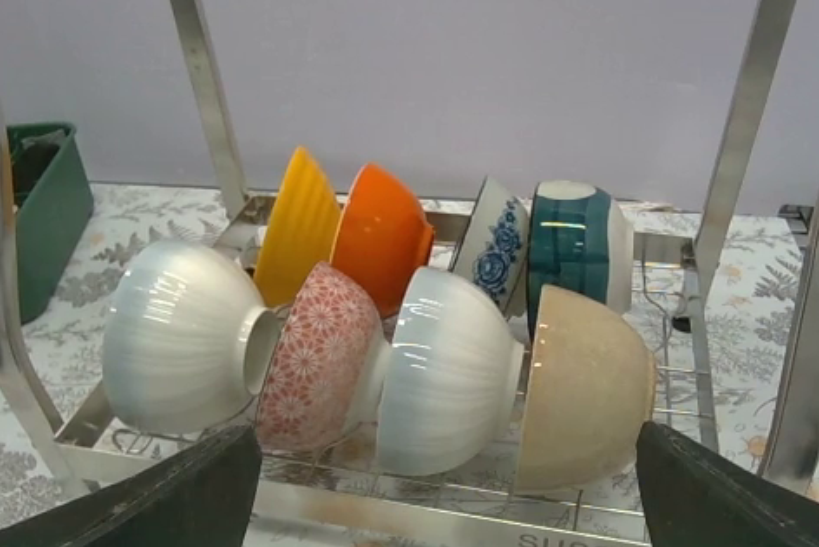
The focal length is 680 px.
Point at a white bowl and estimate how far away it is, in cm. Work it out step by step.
Location: (191, 336)
Edge pixels: (156, 431), (217, 254)
Apparent span = sqrt((217 - 156)^2 + (431 - 254)^2) = 187 px
Actual span: about 10.6 cm
Depth = focal length * actual span / apparent span = 680 * 10.6 / 187 = 38.5 cm
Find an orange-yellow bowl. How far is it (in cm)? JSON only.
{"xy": [302, 224], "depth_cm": 45.2}
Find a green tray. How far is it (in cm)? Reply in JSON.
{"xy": [56, 207], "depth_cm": 60.6}
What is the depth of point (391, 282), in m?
0.455
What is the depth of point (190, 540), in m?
0.111
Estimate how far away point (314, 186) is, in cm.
46.4
